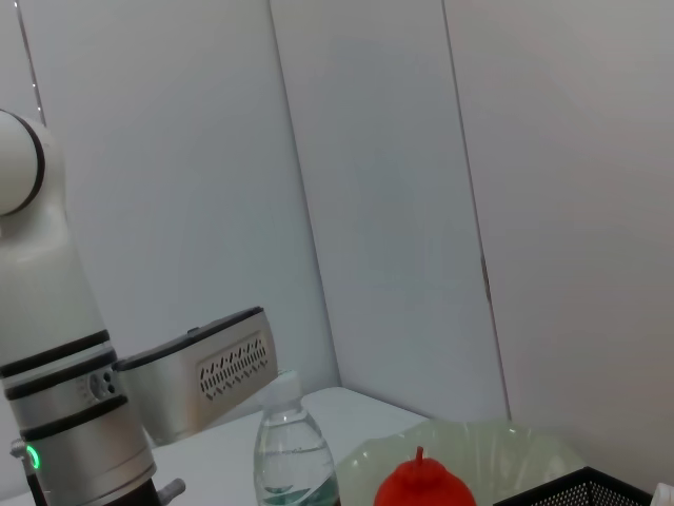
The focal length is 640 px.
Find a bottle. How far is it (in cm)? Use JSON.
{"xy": [295, 454], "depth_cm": 45.3}
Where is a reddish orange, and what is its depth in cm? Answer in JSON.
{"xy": [422, 486], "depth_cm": 50.9}
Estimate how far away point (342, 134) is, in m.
0.854
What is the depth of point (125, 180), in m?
0.871
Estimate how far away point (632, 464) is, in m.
0.551
